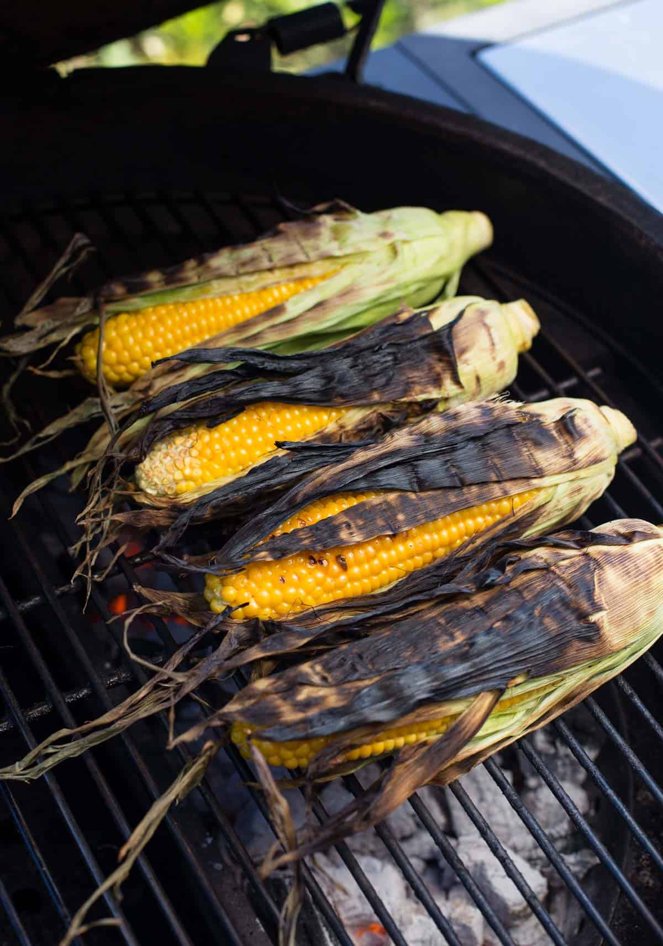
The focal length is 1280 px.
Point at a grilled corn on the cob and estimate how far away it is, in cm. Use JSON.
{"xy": [420, 504], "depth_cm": 55.7}
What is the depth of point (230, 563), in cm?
53.4
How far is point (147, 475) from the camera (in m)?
0.576
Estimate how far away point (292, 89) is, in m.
0.680
